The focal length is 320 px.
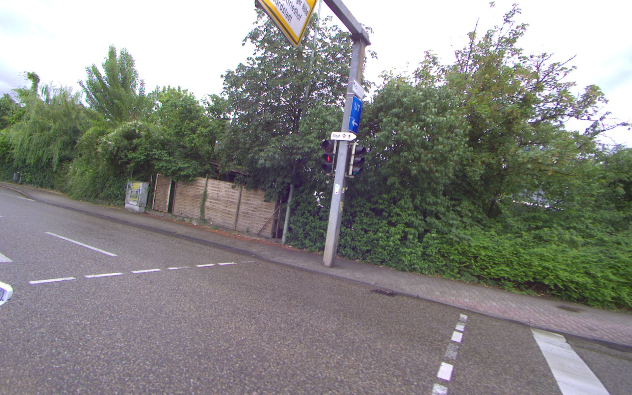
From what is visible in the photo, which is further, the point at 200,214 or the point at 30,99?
the point at 30,99

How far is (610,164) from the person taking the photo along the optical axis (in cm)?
1288

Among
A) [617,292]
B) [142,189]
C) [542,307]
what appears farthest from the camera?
[142,189]

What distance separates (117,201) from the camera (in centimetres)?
1660

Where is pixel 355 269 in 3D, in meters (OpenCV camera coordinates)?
(1.06, 1.66, 8.94)

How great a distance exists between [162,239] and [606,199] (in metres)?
16.2

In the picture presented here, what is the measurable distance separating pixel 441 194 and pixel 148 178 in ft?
43.4

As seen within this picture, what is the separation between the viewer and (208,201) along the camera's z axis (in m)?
13.6

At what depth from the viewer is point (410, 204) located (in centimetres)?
931

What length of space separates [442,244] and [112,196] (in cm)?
1576

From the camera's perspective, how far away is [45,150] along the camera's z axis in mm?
21699

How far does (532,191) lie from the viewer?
38.8 ft

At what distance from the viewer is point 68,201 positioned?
56.8 ft

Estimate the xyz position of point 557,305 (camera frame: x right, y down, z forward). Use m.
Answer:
(5.73, 2.28, 7.77)

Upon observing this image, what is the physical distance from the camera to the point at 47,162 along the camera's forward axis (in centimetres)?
2172

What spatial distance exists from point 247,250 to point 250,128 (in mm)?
3924

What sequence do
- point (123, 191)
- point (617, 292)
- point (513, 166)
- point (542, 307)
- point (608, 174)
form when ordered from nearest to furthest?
1. point (542, 307)
2. point (617, 292)
3. point (513, 166)
4. point (608, 174)
5. point (123, 191)

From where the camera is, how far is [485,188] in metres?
11.4

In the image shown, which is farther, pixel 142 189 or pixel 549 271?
pixel 142 189

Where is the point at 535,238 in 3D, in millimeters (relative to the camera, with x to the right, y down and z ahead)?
(6318, 888, 9398)

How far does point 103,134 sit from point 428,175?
15.8 m

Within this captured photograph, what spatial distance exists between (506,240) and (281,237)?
7671mm

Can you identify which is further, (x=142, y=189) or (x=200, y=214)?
(x=142, y=189)
